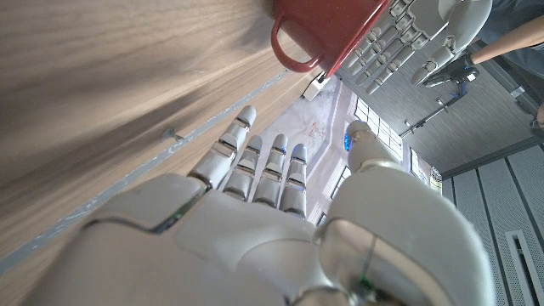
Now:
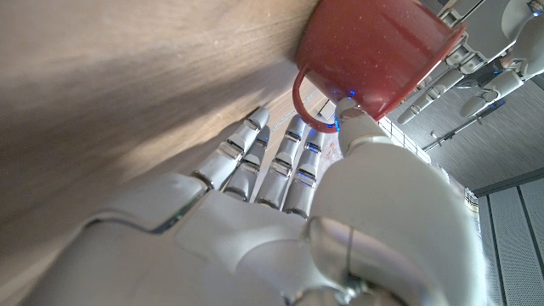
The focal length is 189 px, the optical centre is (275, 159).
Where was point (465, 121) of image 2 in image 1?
[434, 109]
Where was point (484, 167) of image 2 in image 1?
[450, 152]
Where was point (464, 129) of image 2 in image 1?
[433, 117]
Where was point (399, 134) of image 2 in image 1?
[376, 118]
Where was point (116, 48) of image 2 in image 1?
out of view
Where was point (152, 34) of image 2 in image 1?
out of view
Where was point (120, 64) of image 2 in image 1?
out of view
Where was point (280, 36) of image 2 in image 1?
out of view
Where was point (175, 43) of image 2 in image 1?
out of view
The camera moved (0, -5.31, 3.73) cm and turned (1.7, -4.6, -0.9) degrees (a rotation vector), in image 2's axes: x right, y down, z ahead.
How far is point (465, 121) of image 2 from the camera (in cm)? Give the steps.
Same point in image 1: (434, 109)
Lens distortion: small
Without the rotation = (434, 109) rotated by (-1.7, 4.6, 0.9) degrees = (461, 114)
Parallax in y = 114 - 121 = -7 px, too small to triangulate
Depth by eye ≈ 168.3 cm
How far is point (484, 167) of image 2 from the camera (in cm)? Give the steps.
Same point in image 1: (450, 152)
Lens distortion: small
Without the rotation = (450, 152) rotated by (-1.7, 4.6, 0.9) degrees = (480, 160)
Parallax in y = 160 - 167 = -7 px, too small to triangulate
Depth by eye ≈ 178.3 cm
